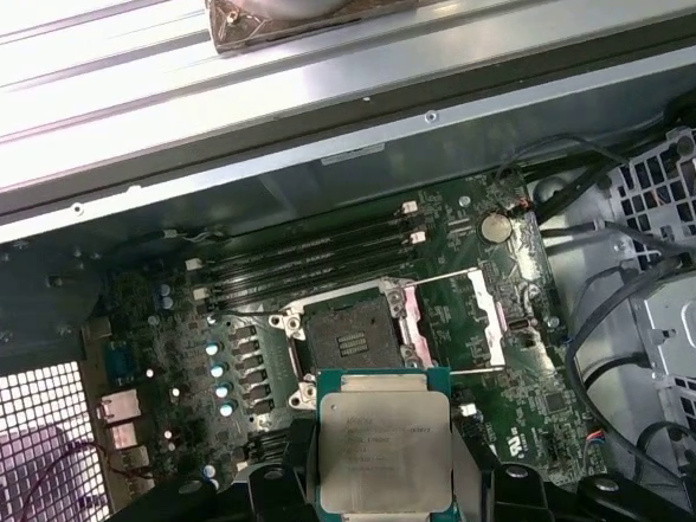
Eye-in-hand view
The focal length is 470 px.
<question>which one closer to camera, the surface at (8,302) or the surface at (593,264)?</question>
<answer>The surface at (8,302).</answer>
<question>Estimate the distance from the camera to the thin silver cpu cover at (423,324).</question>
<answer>12.4 inches.</answer>
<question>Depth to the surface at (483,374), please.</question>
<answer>12.3 inches.</answer>
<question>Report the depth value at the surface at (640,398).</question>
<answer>12.7 inches.</answer>
